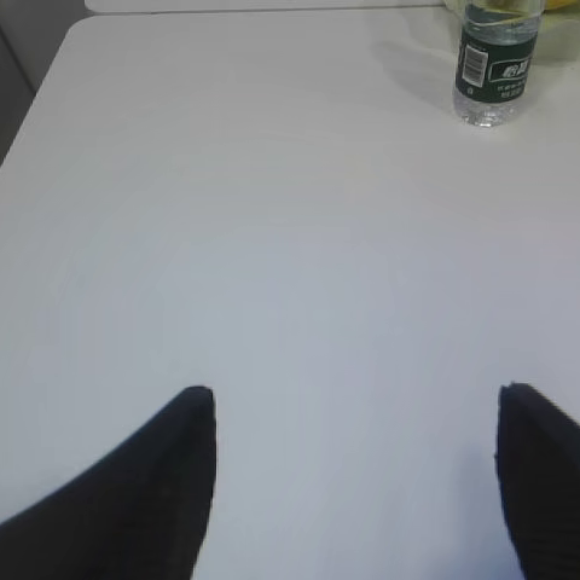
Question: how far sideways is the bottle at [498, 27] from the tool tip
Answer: 112 mm to the right, roughly.

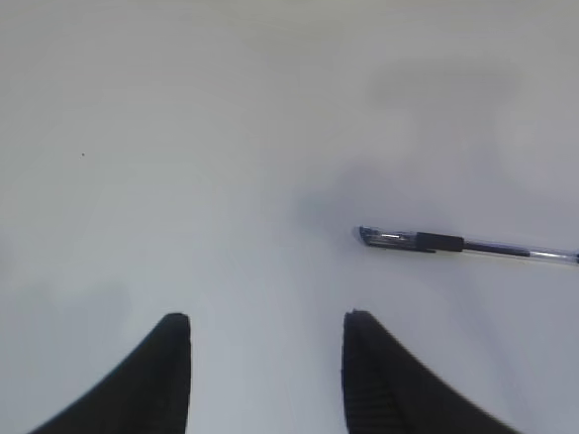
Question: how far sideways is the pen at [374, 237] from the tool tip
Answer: 76 mm to the right, roughly.

